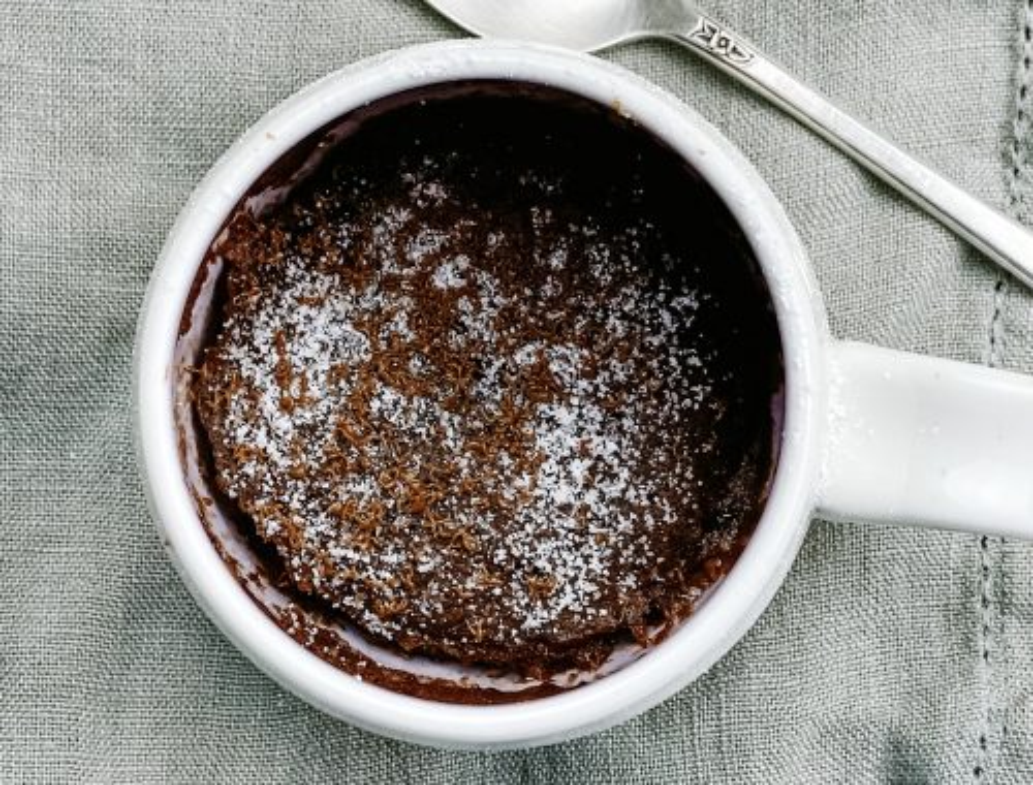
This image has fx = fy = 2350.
Input: how wide the chocolate mug cake seen at (x=488, y=387) is? Report lengths in inches. Just the number.
Output: 3.0
Input: how wide the mug rim seen at (x=746, y=567) is? Report lengths in inches. Just the number.
Output: 3.4
Input: How far off is the mug rim seen at (x=746, y=567) from the chocolate mug cake seen at (x=488, y=387)? Report lengths in inches. Just the number.
Output: 1.7
